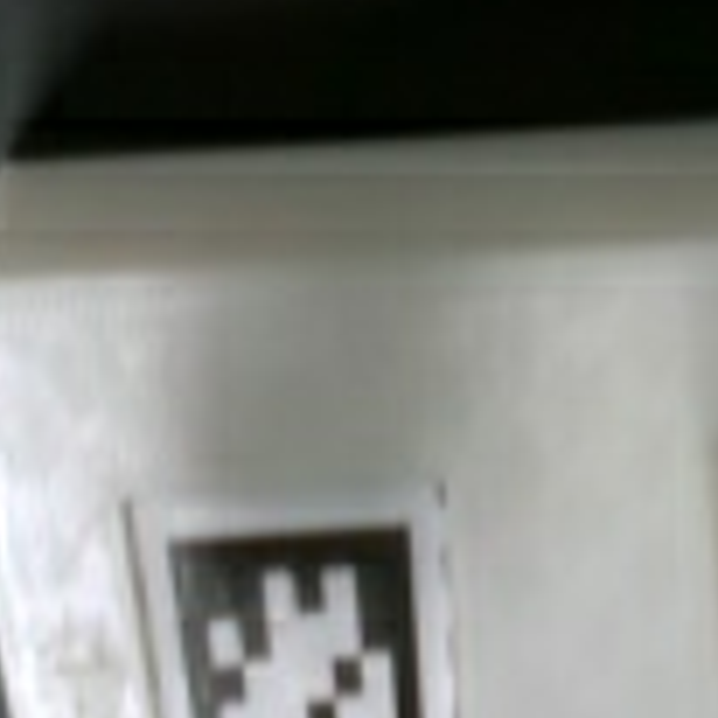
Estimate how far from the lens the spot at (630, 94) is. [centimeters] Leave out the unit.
9.0
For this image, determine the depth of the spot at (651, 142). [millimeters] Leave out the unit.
87
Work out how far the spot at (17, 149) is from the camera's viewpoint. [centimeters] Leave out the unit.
10.0
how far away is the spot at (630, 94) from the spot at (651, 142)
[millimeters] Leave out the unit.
4
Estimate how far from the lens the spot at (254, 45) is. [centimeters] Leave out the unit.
9.4
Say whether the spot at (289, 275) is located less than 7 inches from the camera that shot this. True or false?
true
